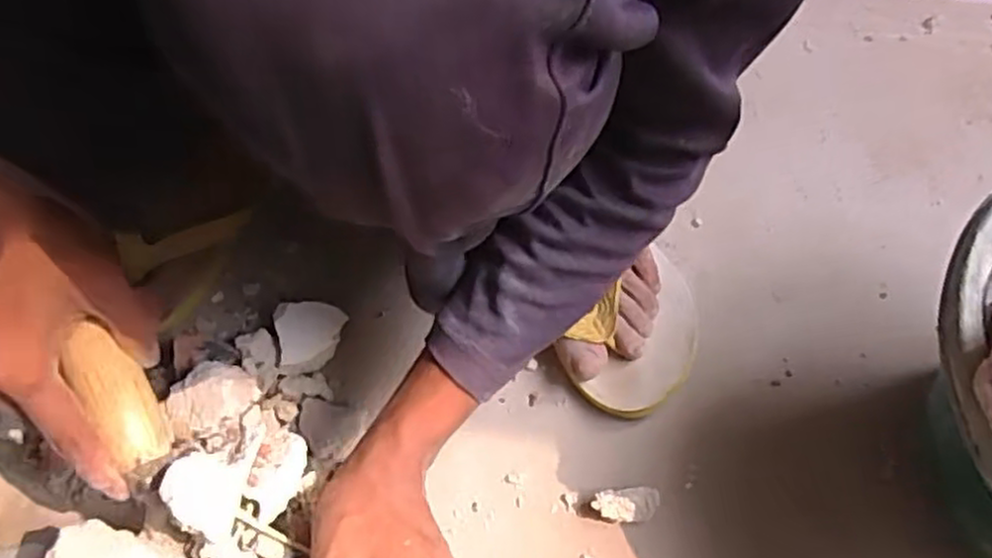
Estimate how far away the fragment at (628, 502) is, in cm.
46.6
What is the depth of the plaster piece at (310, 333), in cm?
51.1
